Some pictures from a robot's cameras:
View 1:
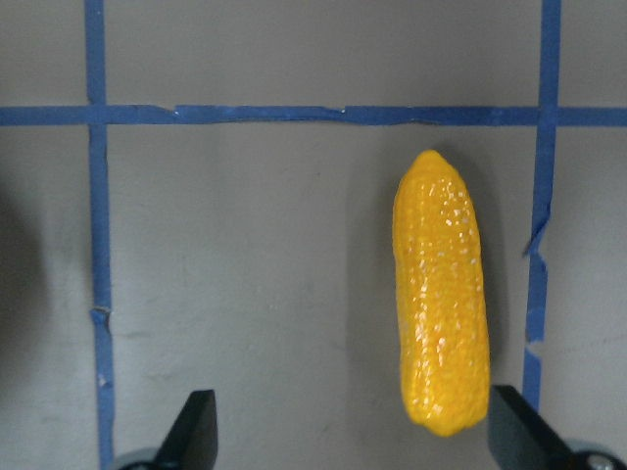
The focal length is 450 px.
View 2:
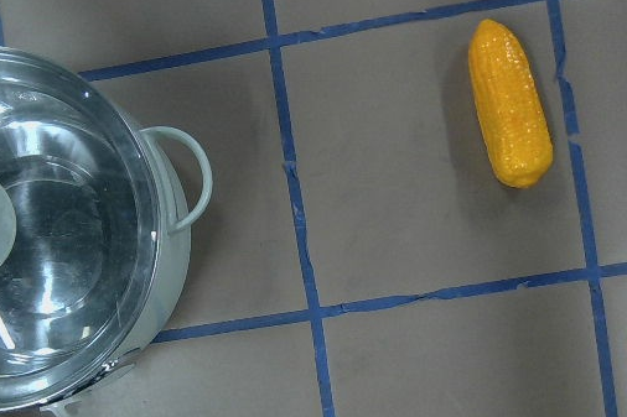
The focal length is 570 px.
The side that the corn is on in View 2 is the right.
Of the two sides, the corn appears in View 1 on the right.
